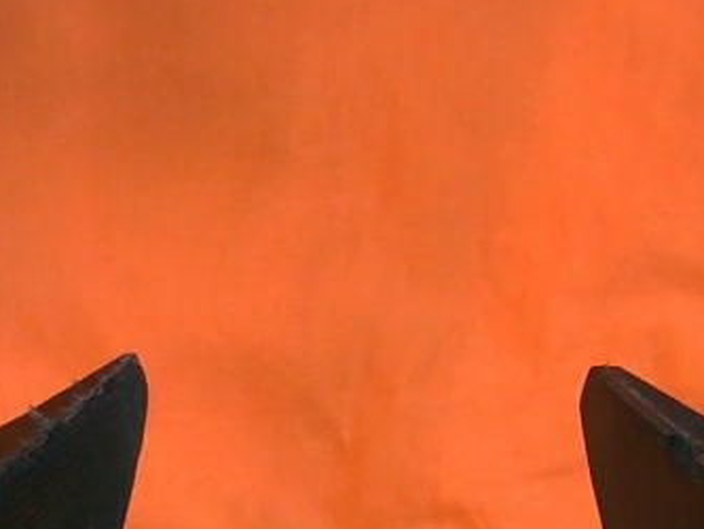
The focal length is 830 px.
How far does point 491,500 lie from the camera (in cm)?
36.4

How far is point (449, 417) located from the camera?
336 mm

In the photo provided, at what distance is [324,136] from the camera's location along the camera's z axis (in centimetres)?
27.0

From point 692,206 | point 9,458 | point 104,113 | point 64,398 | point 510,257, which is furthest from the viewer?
point 692,206

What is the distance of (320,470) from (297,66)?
154 millimetres

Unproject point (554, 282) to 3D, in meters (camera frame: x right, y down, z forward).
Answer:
(0.082, 0.007, 0.331)

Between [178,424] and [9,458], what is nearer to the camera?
[9,458]

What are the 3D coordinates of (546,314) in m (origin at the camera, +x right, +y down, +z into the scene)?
(0.080, 0.020, 0.336)

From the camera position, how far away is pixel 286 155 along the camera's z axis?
26.8 centimetres

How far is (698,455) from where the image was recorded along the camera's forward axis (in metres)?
0.094

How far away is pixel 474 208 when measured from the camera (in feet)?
0.993

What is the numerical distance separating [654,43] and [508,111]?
2.59 inches

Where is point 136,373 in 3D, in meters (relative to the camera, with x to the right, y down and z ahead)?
(-0.036, 0.018, 0.141)

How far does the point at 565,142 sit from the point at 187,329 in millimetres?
153

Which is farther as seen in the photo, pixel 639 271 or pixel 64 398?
pixel 639 271

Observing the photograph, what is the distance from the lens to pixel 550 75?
0.965ft

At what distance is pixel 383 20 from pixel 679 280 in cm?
18.4

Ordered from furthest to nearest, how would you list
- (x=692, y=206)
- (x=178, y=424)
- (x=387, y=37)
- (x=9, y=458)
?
(x=692, y=206) > (x=178, y=424) > (x=387, y=37) > (x=9, y=458)

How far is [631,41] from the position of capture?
11.88 inches

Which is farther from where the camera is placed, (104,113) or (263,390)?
(263,390)

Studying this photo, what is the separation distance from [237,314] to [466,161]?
0.315ft

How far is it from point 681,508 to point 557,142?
0.225 m

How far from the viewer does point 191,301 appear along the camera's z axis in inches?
10.80
